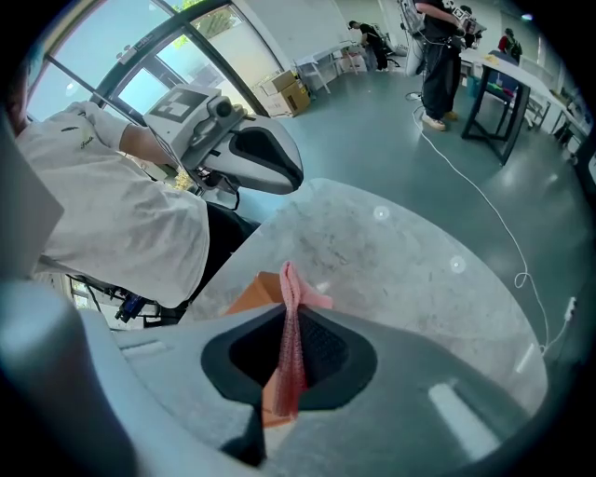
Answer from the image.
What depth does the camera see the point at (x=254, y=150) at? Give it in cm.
Around 15.5 cm.
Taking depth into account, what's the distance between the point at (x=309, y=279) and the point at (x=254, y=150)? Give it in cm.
The distance is about 18.5 cm.
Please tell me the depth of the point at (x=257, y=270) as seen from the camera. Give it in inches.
It's roughly 9.5 in from the lens.
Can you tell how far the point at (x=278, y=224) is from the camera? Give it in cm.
It's about 25.9 cm away.
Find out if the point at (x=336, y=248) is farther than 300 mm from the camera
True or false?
false
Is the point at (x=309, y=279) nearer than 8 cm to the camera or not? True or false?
false
